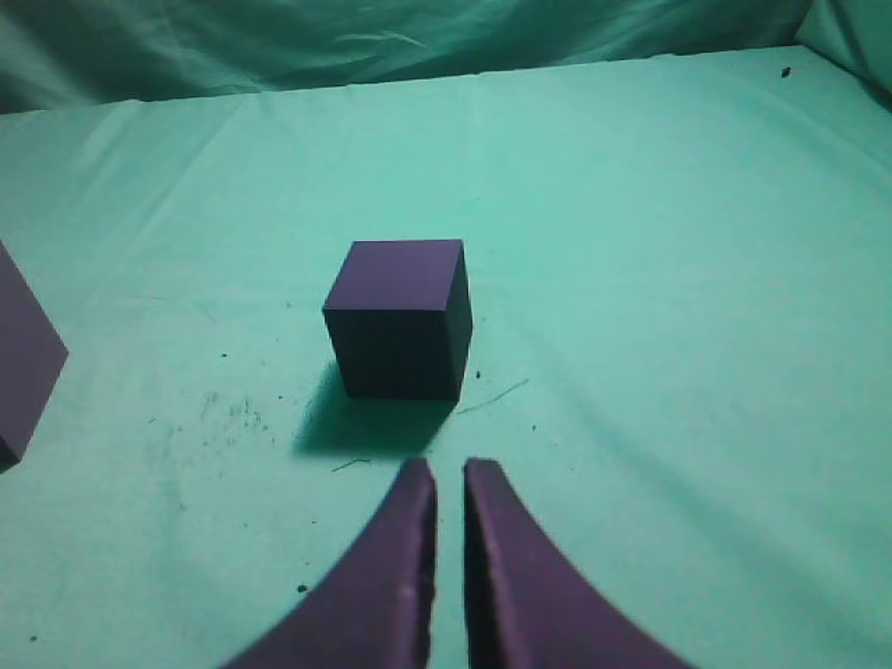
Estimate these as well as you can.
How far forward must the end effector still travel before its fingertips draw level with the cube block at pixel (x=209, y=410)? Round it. approximately 19 cm
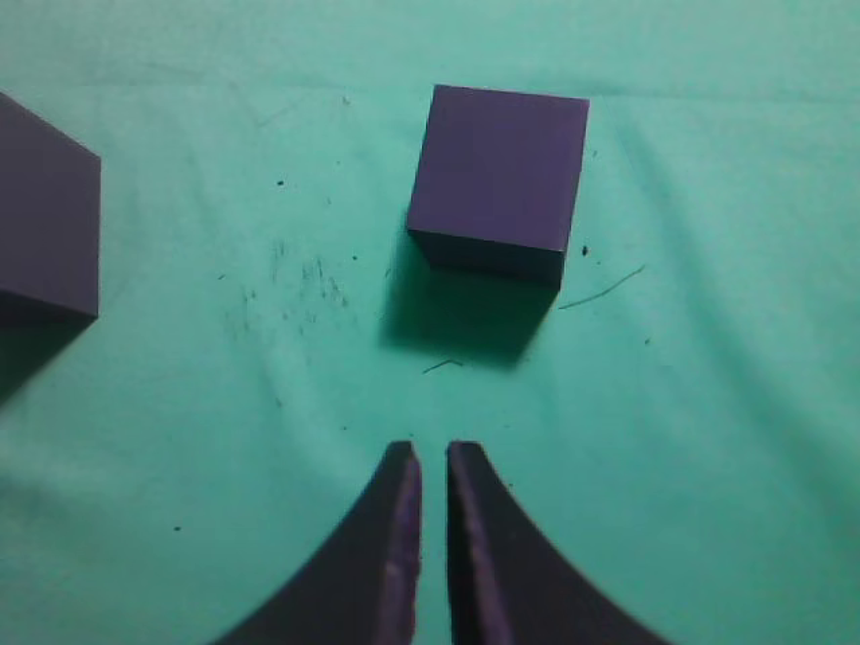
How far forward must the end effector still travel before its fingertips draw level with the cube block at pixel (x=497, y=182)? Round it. approximately 13 cm
